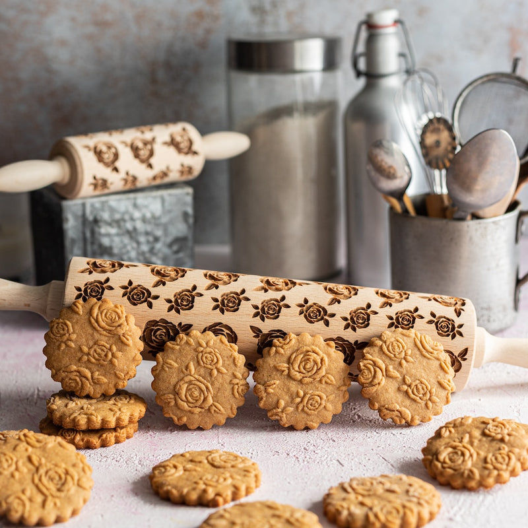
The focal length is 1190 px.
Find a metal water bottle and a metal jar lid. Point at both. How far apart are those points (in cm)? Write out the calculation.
Metal water bottle: at (368, 130), depth: about 109.7 cm
Metal jar lid: at (284, 53), depth: about 108.3 cm
Gap in the image plane: about 10.3 cm
Depth gap = 109.7 - 108.3 = 1.4 cm
Total distance = sqrt(gap in the image plane^2 + depth gap^2) = sqrt(10.3^2 + 1.4^2) = 10.4 cm
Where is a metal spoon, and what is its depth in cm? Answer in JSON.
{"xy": [482, 171], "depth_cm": 91.9}
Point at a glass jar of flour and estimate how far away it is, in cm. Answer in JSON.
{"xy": [286, 157], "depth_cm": 111.8}
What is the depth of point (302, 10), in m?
1.215
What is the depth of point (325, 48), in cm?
109.8
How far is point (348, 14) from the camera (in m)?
1.221
